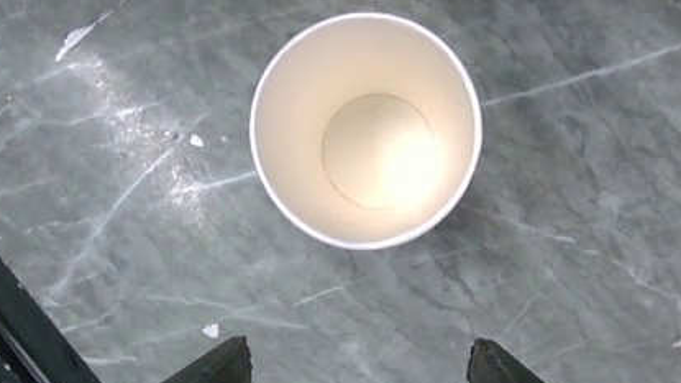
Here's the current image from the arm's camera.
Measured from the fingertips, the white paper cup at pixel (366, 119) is 22.1 centimetres away.
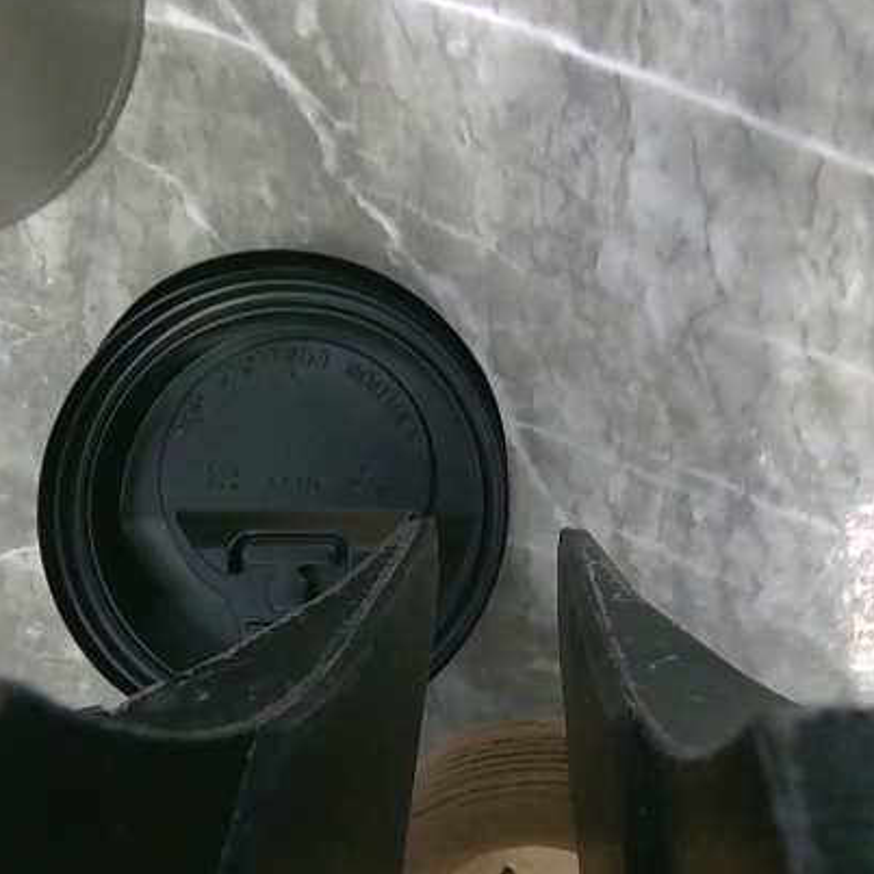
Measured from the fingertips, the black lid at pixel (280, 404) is 5.8 centimetres away.
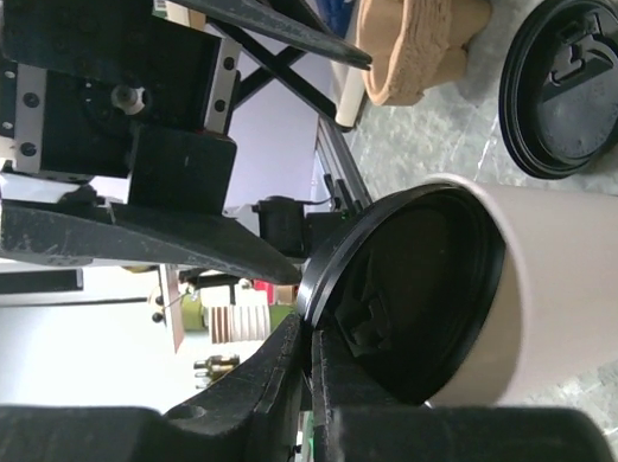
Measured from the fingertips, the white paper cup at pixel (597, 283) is 9.5 centimetres away.
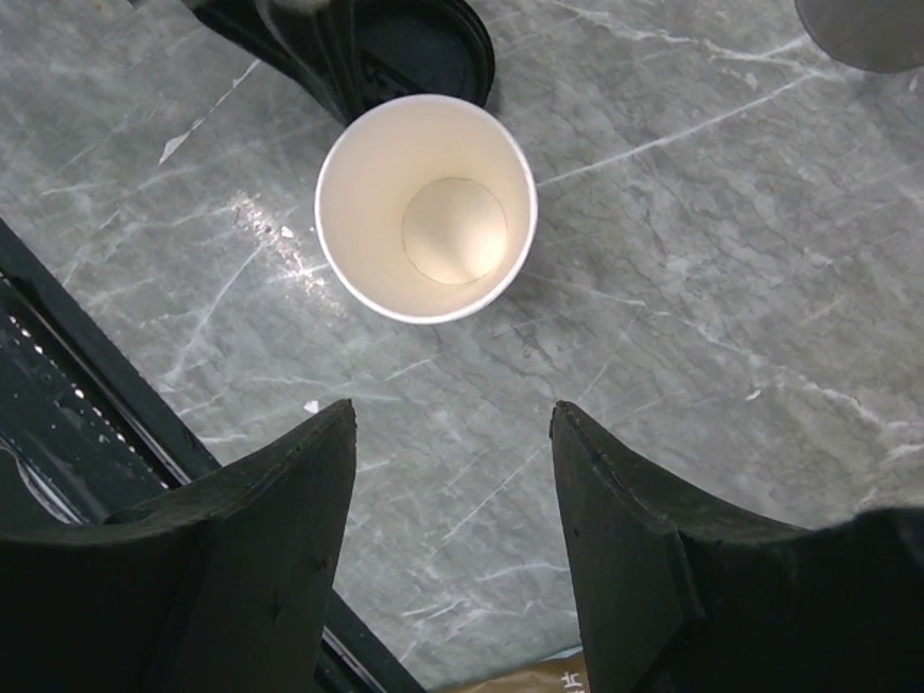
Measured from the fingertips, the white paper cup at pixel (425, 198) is 20.5 centimetres away.
